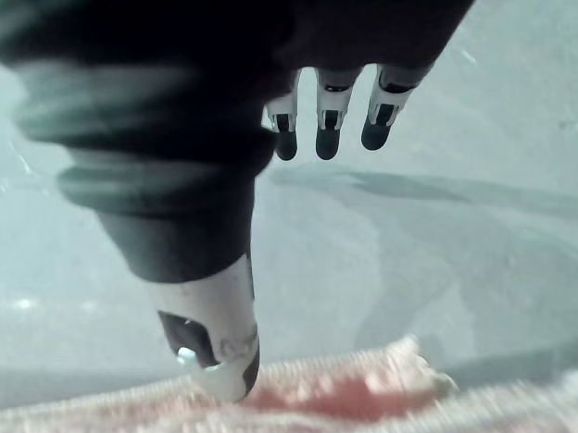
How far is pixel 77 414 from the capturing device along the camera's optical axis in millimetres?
157

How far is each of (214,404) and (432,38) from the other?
0.19 meters

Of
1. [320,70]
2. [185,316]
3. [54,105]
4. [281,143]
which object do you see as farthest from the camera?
[281,143]

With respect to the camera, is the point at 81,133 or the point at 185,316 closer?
the point at 81,133

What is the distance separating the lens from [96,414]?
158 millimetres

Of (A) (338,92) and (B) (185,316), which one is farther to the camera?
(A) (338,92)

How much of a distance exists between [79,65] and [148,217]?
0.087ft

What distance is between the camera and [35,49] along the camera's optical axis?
38mm

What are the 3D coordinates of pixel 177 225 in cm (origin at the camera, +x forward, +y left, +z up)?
(5.6, 2.3, -0.2)

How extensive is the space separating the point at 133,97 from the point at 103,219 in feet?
0.10

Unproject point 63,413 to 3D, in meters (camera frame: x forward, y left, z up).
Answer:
(0.157, 0.134, -0.117)

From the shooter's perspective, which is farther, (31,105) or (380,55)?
(380,55)

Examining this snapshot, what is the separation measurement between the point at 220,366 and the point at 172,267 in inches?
1.41

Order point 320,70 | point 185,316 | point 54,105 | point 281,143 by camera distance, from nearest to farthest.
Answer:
point 54,105 → point 185,316 → point 320,70 → point 281,143

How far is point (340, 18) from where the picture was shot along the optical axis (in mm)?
63

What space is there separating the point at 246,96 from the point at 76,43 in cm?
2.4

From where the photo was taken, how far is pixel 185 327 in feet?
0.23

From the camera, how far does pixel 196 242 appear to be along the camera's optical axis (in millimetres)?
60

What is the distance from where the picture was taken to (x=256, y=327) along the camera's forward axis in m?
0.09

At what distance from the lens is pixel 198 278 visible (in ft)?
0.21

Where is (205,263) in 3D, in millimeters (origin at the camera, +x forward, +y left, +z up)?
(64, 19, -11)

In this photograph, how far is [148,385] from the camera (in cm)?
16.1
